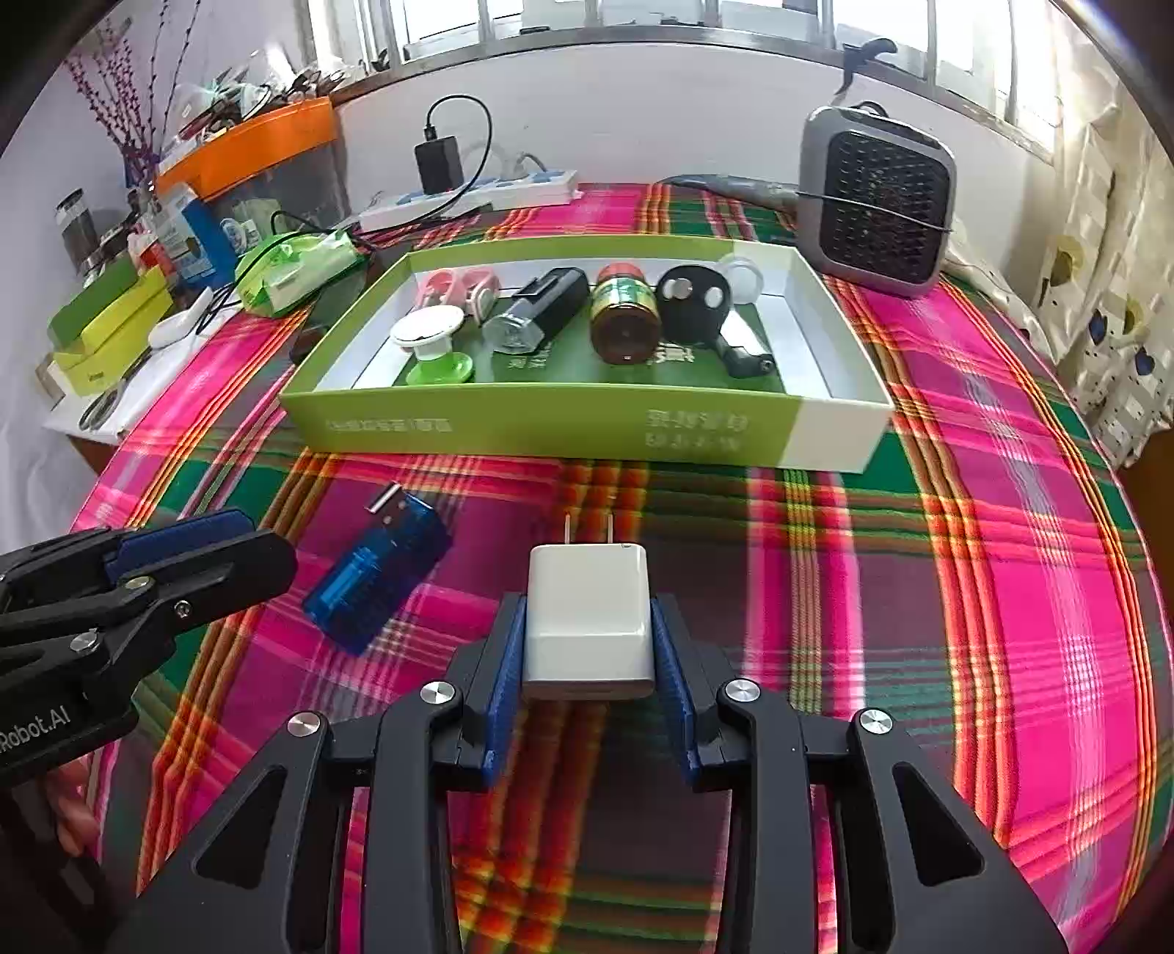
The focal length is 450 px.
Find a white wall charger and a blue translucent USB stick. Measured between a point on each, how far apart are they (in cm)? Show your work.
White wall charger: at (588, 617), depth ~ 10.9 cm
Blue translucent USB stick: at (368, 584), depth ~ 12.1 cm
Difference across the image ~ 6.5 cm
Depth difference = 12.1 - 10.9 = 1.2 cm
Straight-line distance = sqrt(difference across the image**2 + depth difference**2) = sqrt(6.5**2 + 1.2**2) = 6.6 cm
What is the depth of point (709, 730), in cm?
7.1
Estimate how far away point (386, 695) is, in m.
0.116
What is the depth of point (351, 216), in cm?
54.7
